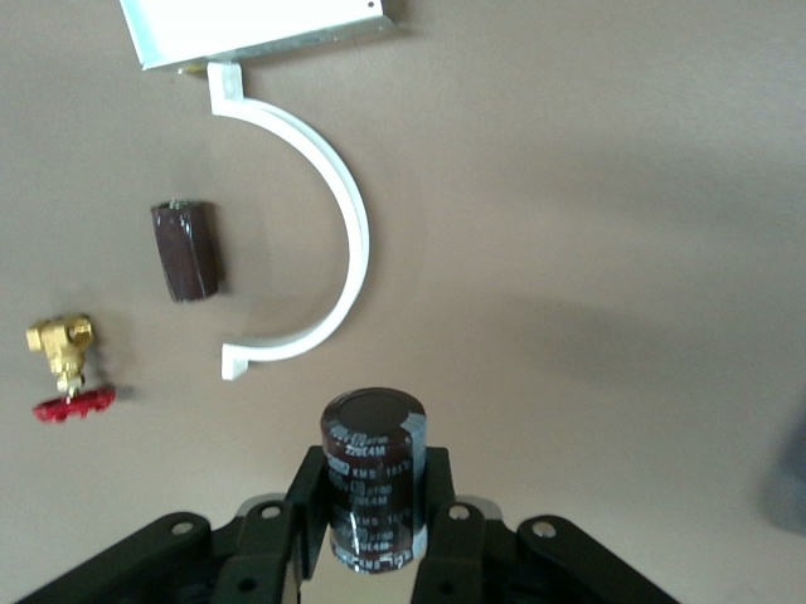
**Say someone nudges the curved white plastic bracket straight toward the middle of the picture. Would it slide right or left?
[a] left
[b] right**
b

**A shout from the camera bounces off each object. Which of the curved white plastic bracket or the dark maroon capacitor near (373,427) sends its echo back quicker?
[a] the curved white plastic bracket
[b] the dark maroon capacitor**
b

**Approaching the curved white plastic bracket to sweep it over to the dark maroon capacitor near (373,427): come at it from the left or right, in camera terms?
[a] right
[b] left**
b

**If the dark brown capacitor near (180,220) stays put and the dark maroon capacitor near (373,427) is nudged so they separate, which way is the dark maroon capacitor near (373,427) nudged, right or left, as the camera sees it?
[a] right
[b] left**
a

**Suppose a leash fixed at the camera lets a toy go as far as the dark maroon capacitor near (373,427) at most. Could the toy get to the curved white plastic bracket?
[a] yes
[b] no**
b

